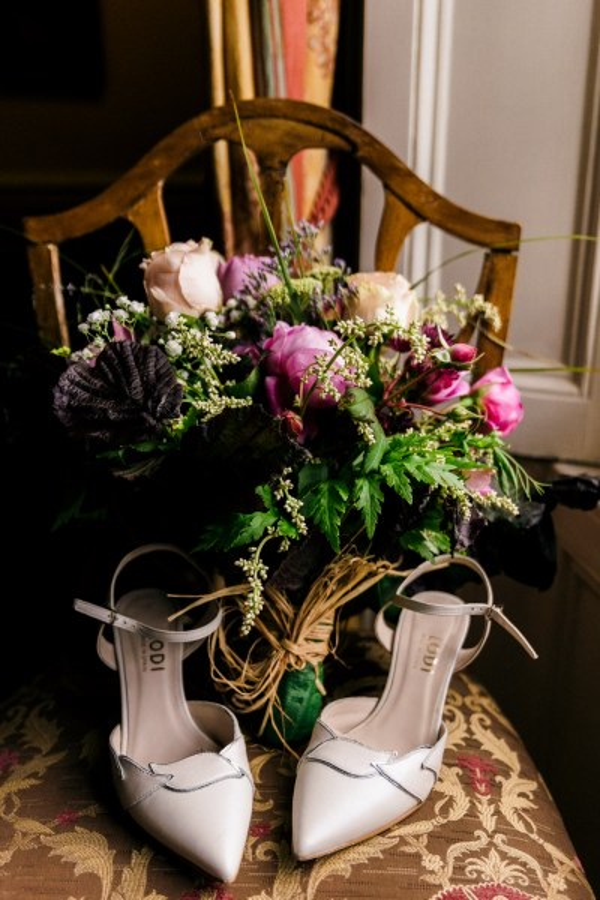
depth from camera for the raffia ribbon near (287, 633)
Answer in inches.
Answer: Close to 27.5 inches.
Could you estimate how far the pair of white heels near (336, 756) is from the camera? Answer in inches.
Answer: Roughly 26.0 inches.
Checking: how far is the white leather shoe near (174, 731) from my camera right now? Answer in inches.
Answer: Around 28.0 inches.
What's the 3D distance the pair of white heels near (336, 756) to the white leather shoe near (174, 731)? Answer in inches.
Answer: Best guess: 4.3 inches.
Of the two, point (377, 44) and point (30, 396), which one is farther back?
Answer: The farther one is point (377, 44).
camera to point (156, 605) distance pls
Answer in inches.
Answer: Its depth is about 29.9 inches.
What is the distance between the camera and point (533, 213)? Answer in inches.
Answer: It's 34.5 inches away.
